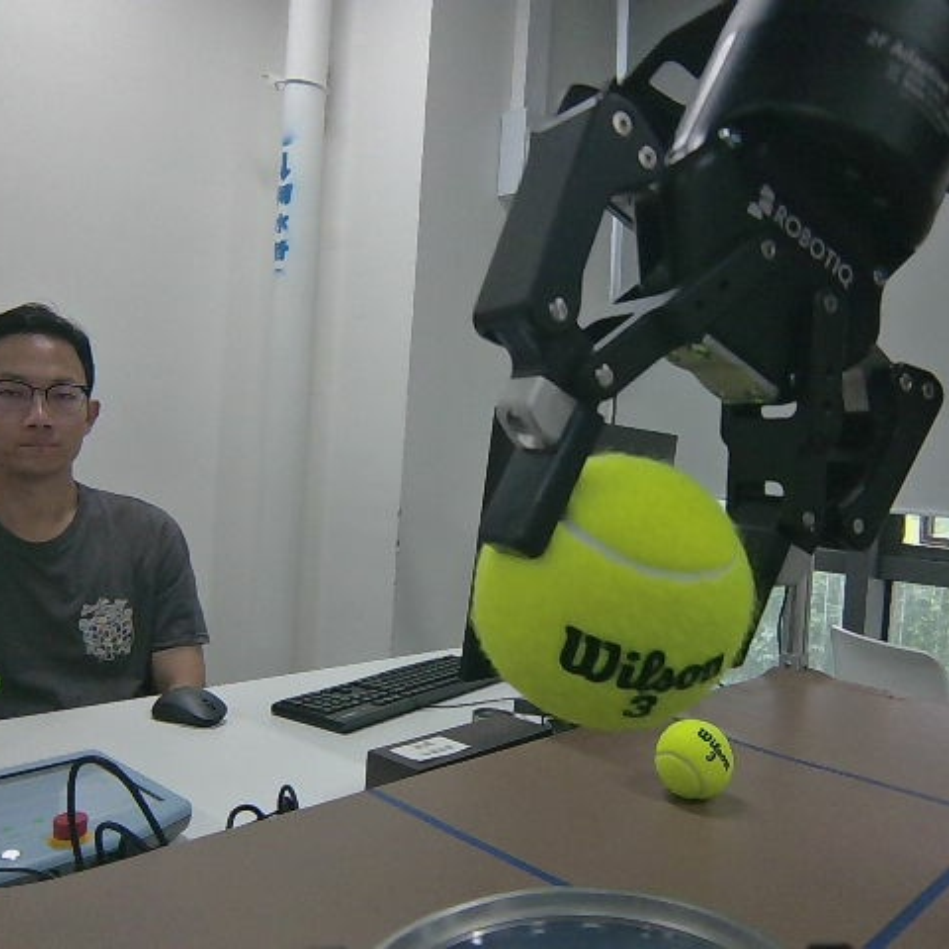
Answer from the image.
how wide the tennis ball at (613, 627) is? -> Roughly 2.5 in.
Camera-to-tennis ball at (613, 627) range? -> Roughly 7.9 in.
